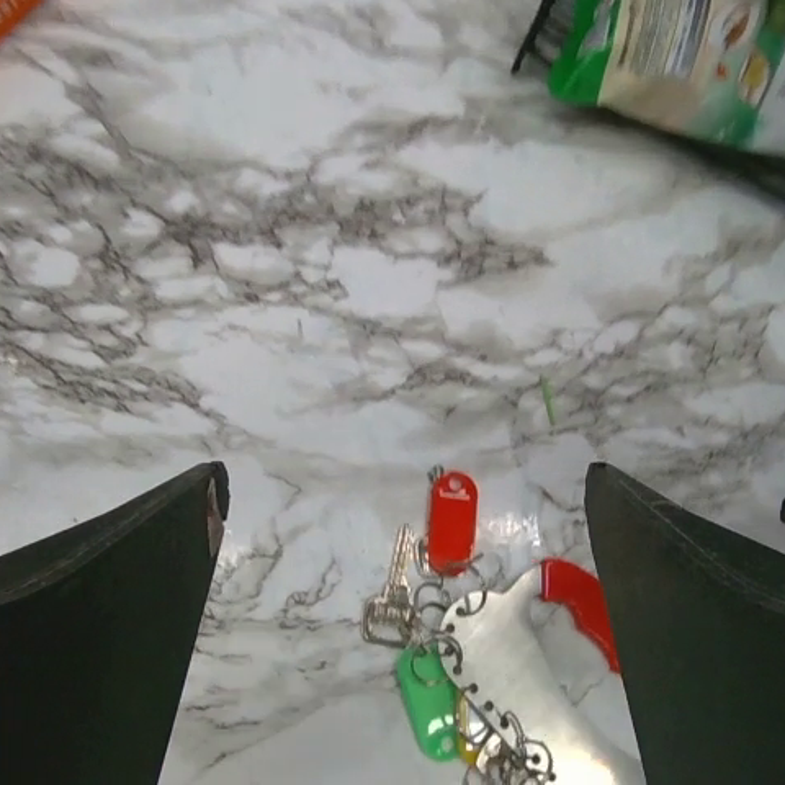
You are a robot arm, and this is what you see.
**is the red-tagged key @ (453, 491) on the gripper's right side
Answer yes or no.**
Yes.

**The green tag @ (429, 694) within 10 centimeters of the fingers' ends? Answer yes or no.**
No.

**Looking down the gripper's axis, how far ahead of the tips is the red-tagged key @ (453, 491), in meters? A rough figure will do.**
Approx. 0.08 meters.

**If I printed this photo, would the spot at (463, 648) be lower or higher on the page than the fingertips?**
Lower.

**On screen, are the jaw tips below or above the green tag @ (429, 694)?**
Above.

